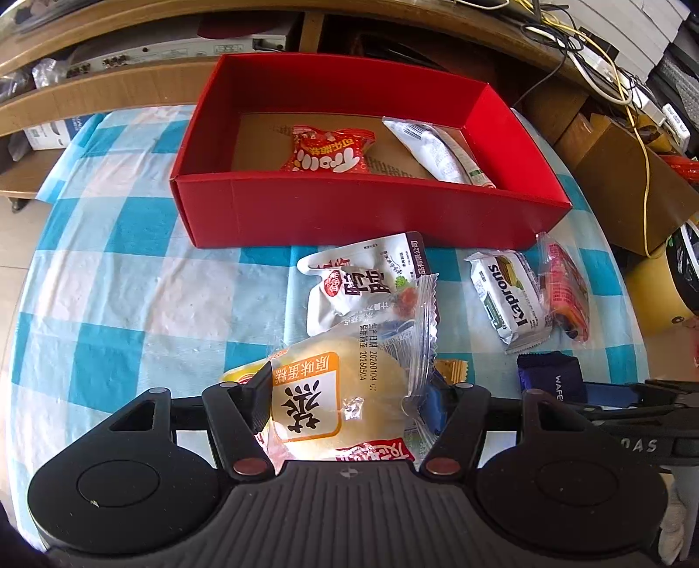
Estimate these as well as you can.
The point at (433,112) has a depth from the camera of 32.0 centimeters.
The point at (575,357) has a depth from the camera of 23.4 centimeters.
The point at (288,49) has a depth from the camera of 28.8 centimeters.
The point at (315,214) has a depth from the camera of 19.8 centimeters.
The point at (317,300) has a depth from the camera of 20.9 centimeters.
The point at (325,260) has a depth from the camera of 21.1 centimeters.
